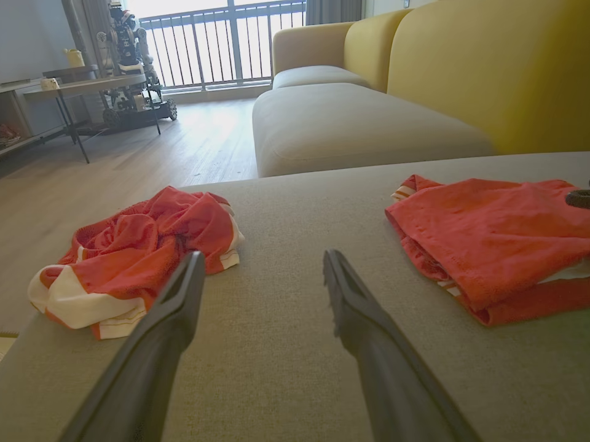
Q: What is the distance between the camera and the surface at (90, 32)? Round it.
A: approximately 10 ft
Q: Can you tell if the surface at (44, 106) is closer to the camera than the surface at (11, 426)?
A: no
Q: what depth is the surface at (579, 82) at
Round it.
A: approximately 2 ft
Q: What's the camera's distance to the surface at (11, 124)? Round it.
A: approximately 6 ft
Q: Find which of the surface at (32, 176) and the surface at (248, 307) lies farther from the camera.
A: the surface at (32, 176)
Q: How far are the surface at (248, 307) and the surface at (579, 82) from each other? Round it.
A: approximately 3 ft
